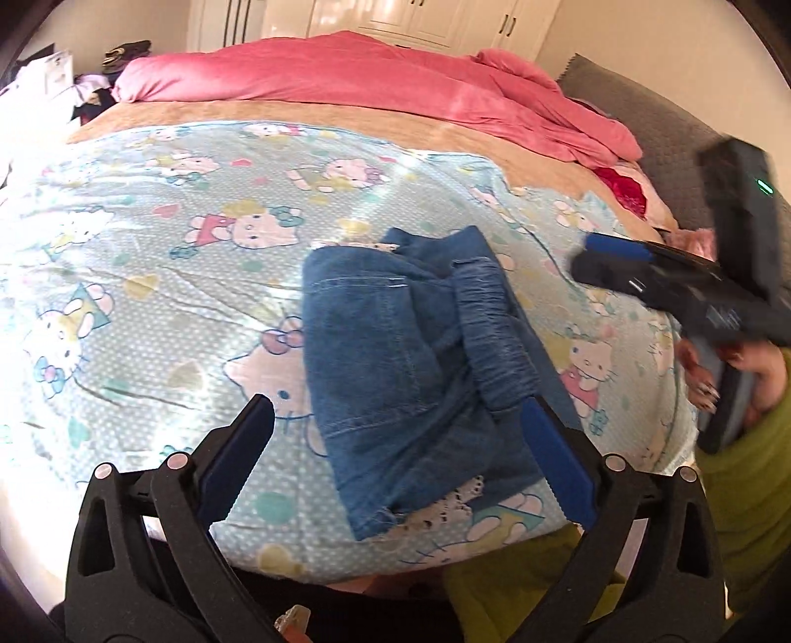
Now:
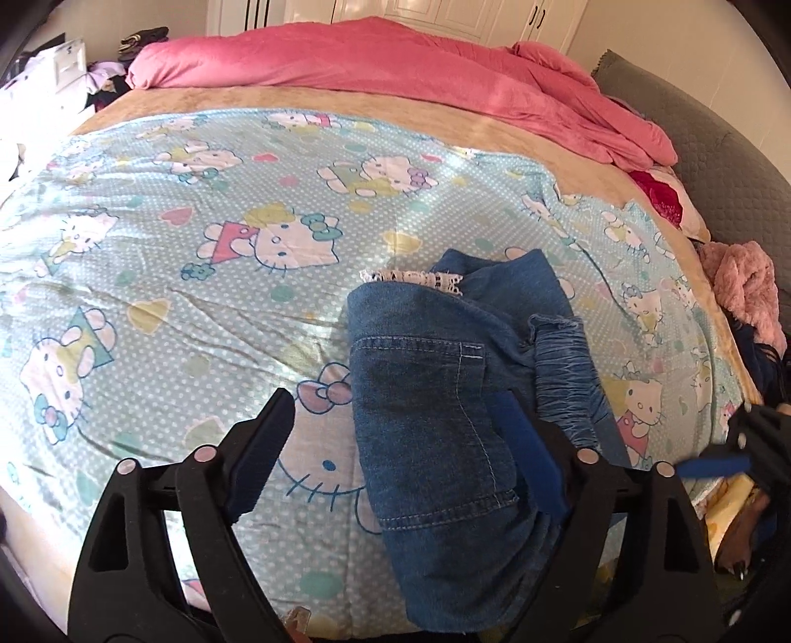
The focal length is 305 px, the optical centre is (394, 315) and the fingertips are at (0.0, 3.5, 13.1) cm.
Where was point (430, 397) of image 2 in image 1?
[363, 322]
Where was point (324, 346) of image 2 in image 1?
[285, 304]
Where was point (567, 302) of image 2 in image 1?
[502, 268]
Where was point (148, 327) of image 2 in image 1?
[141, 295]
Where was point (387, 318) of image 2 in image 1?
[328, 268]
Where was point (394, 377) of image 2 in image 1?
[333, 307]
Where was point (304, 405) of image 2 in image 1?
[267, 348]
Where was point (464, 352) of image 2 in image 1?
[390, 284]
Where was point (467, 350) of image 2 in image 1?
[392, 281]
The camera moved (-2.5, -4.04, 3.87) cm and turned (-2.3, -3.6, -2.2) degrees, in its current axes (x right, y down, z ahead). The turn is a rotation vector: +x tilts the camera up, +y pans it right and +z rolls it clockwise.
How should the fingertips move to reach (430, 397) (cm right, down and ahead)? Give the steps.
Same point in image 1: (363, 322)
Lens distortion: small
Without the rotation = (363, 322) rotated by (2.3, 3.6, 2.2) degrees = (382, 309)
Parallax in y = 309 - 397 = -88 px
Pixels from centre = 309 - 315 = -6 px
Depth = (focal length × move down - pixels from centre × move ahead) / parallax = (305 × (-4.04) - (-6) × 3.87) / (-88) = (-1232.2 - (-23.22)) / (-88) = -1208.98 / (-88) = 13.7 cm
Right of the camera = (x - centre x) × depth / focal length = (430 - 394) × 13.7 / 305 = 1.6 cm
Down from the camera = (y - centre y) × depth / focal length = (397 - 315) × 13.7 / 305 = 3.7 cm
Offset = (right, down, depth) - fingertips = (1.6, 3.7, 13.7) - (0.0, 3.5, 13.1) = (1.6, 0.2, 0.6) cm
Between the fingers? maybe
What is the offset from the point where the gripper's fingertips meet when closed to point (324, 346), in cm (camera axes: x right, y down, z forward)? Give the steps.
Same point in image 1: (285, 304)
Lens distortion: small
Without the rotation = (285, 304) rotated by (2.3, 3.6, 2.2) degrees = (307, 288)
Parallax in y = 288 - 346 = -58 px
Pixels from centre = 288 - 315 = -27 px
Depth = (focal length × move down - pixels from centre × move ahead) / parallax = (305 × (-4.04) - (-27) × 3.87) / (-58) = (-1232.2 - (-104.49)) / (-58) = -1127.71 / (-58) = 19.4 cm
Right of the camera = (x - centre x) × depth / focal length = (324 - 394) × 19.4 / 305 = -4.5 cm
Down from the camera = (y - centre y) × depth / focal length = (346 - 315) × 19.4 / 305 = 2.0 cm
Offset = (right, down, depth) - fingertips = (-4.5, 2.0, 19.4) - (0.0, 3.5, 13.1) = (-4.5, -1.5, 6.3) cm
Between the fingers? no
